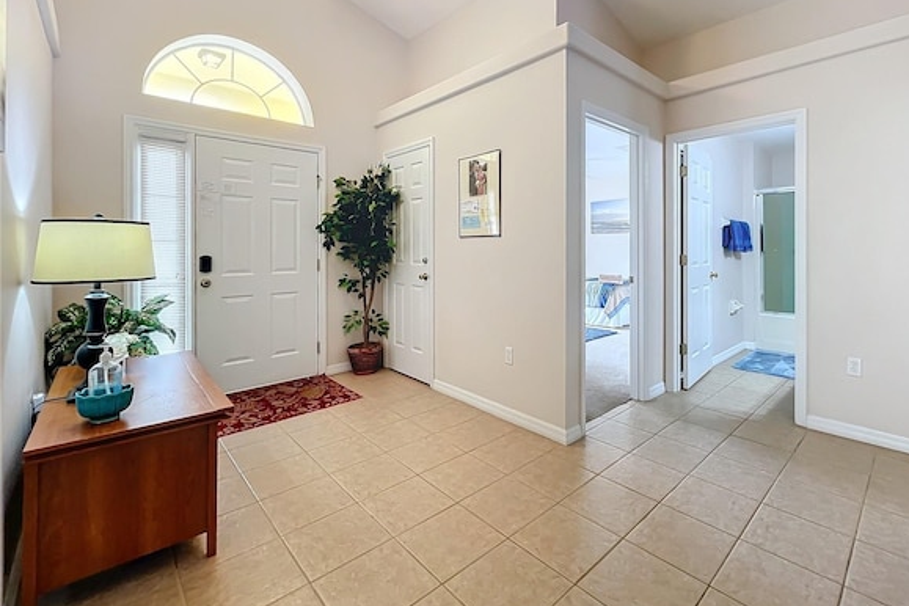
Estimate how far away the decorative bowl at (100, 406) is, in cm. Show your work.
Edge pixels: (74, 403), (132, 398)
Real size ≈ 20.2 cm
Size in pixels = √((132 - 74)² + (403 - 398)²) = 58 px
Focal length ≈ 440 px
Distance = focal length × real size / size in pixels = 440 × 20.2 / 58 = 153.2 cm
